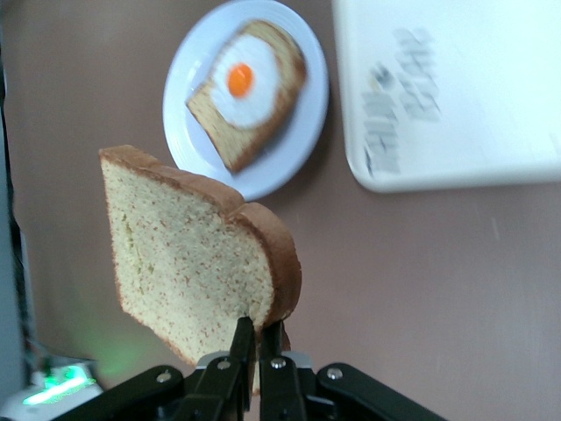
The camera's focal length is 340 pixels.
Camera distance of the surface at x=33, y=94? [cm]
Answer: approximately 63.6 centimeters
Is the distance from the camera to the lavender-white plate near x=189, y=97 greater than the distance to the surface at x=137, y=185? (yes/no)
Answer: yes
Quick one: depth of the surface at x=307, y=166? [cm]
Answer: approximately 37.2 centimeters
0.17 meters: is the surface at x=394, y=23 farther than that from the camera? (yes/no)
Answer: yes
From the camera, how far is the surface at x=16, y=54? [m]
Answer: approximately 0.663 meters
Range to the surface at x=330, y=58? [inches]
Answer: approximately 14.0 inches
